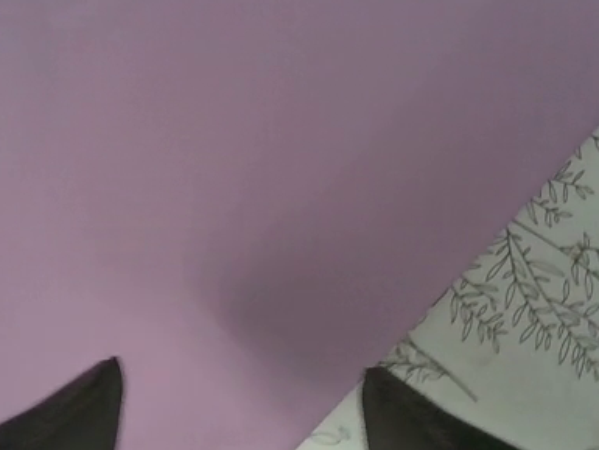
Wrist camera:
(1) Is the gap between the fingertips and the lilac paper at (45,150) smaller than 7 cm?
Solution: nope
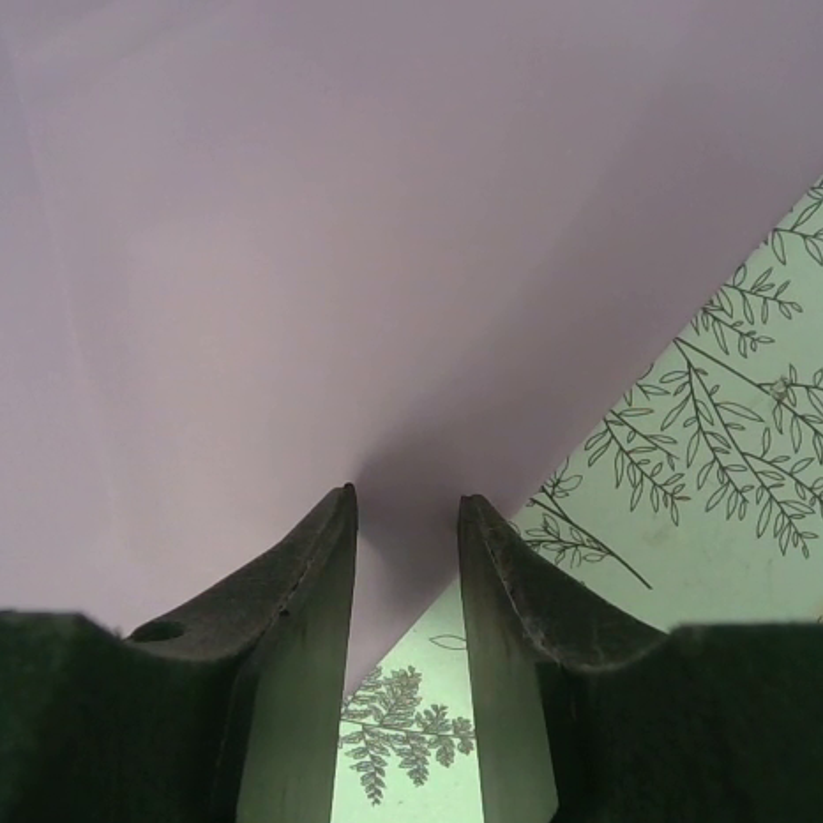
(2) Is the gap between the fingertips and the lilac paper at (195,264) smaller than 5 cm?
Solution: nope
